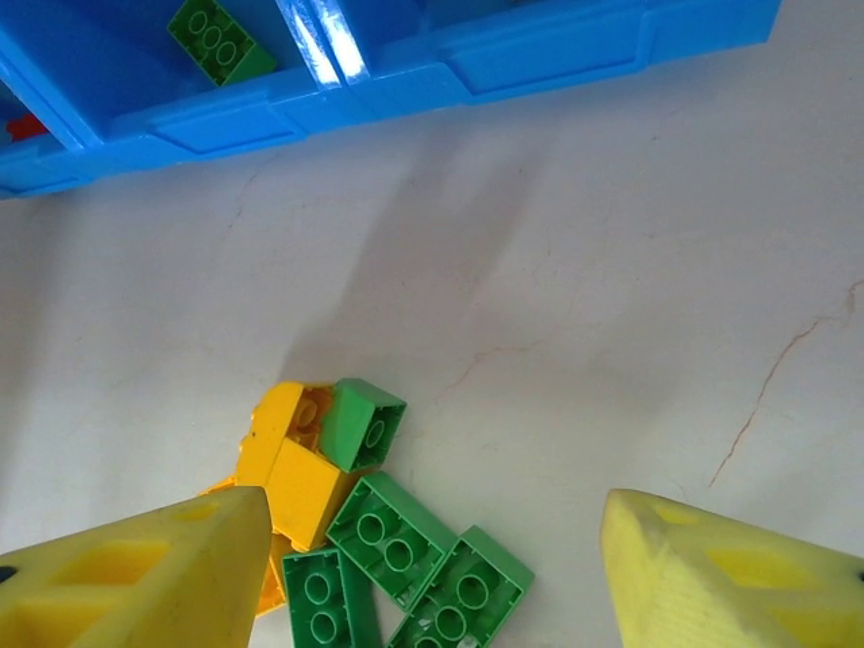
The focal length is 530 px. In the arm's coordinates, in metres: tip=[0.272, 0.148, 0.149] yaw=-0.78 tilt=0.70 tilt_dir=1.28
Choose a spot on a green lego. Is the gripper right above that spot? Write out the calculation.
Green lego: pixel (205, 30)
Spot straight below the gripper: (557, 447)
Gap right in the picture ≈ -0.181 m
Gap up in the picture ≈ 0.222 m
Picture right, in the arm's axes = (cos(yaw), sin(yaw)) = (cos(-0.78), sin(-0.78)) = (0.711, -0.703)
Picture up, in the arm's axes = (-sin(yaw), cos(yaw)) = (0.703, 0.711)
Move = gap right × picture right + gap up × picture up = -0.181 × (0.711, -0.703) + 0.222 × (0.703, 0.711) = (0.027, 0.285) m
New position = tip + move = (0.272, 0.148) + (0.027, 0.285) = (0.299, 0.433) m
Distance to move = √(0.027² + 0.285²) = 0.286 m
Lined up (within 0.02 m)? 0.286 ≥ 0.02, so no
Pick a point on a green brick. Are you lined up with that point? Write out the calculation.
Green brick: pixel (382, 527)
Spot straight below the gripper: (557, 447)
Gap right in the picture ≈ -0.069 m
Gap up in the picture ≈ -0.034 m
Picture right, in the arm's axes = (cos(yaw), sin(yaw)) = (cos(-0.78), sin(-0.78)) = (0.711, -0.703)
Picture up, in the arm's axes = (-sin(yaw), cos(yaw)) = (0.703, 0.711)
Move = gap right × picture right + gap up × picture up = -0.069 × (0.711, -0.703) + (-0.034) × (0.703, 0.711) = (-0.073, 0.024) m
New position = tip + move = (0.272, 0.148) + (-0.073, 0.024) = (0.199, 0.172) m
Distance to move = √((-0.073)² + 0.024²) = 0.077 m
Lined up (within 0.02 m)? 0.077 ≥ 0.02, so no
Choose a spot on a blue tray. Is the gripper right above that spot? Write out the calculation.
Blue tray: pixel (124, 104)
Spot straight below the gripper: (557, 447)
Gap right in the picture ≈ -0.211 m
Gap up in the picture ≈ 0.172 m
Picture right, in the arm's axes = (cos(yaw), sin(yaw)) = (cos(-0.78), sin(-0.78)) = (0.711, -0.703)
Picture up, in the arm's axes = (-sin(yaw), cos(yaw)) = (0.703, 0.711)
Move = gap right × picture right + gap up × picture up = -0.211 × (0.711, -0.703) + 0.172 × (0.703, 0.711) = (-0.029, 0.271) m
New position = tip + move = (0.272, 0.148) + (-0.029, 0.271) = (0.243, 0.419) m
Distance to move = √((-0.029)² + 0.271²) = 0.273 m
Lined up (within 0.02 m)? 0.273 ≥ 0.02, so no
